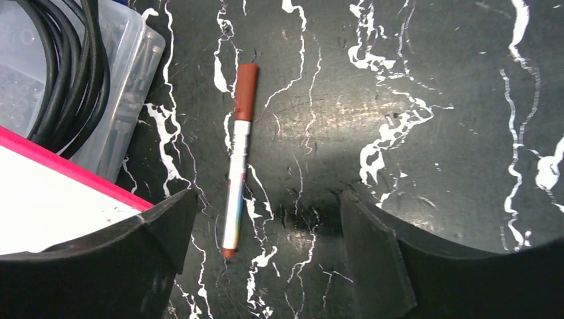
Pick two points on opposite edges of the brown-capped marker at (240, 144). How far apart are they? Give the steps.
Physical size ≈ 14.5 cm
Opposite edges: (230, 258), (248, 63)
Apparent size = √((248 − 230)² + (258 − 63)²) = 196 px
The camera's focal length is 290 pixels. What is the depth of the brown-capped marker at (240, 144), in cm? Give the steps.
Depth = focal length × physical size ÷ apparent size = 290 × 14.5 ÷ 196 = 21.5 cm
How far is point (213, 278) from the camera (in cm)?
22.3
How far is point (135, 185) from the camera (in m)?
0.23
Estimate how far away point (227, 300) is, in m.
0.22
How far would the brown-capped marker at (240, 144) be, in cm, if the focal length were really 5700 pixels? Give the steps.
Depth = focal length × physical size ÷ apparent size = 5700 × 14.5 ÷ 196 = 421.7 cm
